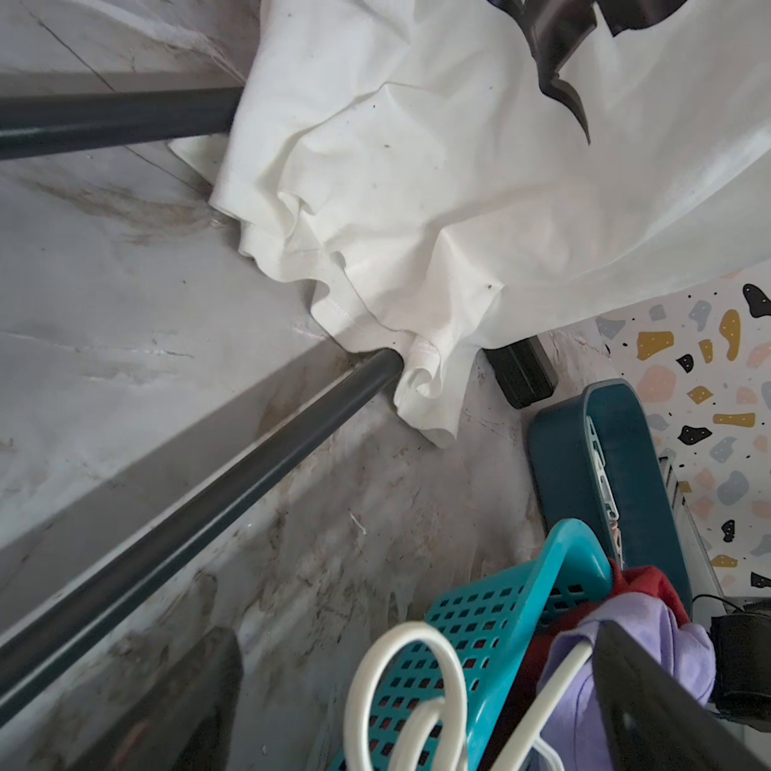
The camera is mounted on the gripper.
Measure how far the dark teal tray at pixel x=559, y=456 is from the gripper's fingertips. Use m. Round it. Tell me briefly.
Estimated at 0.31 m.
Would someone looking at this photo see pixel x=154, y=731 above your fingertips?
No.
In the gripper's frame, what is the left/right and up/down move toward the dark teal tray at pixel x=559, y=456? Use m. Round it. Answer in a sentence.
It's 0.12 m right and 0.12 m down.
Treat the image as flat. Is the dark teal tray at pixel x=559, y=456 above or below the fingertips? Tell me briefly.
In the image, the dark teal tray at pixel x=559, y=456 is above the fingertips.
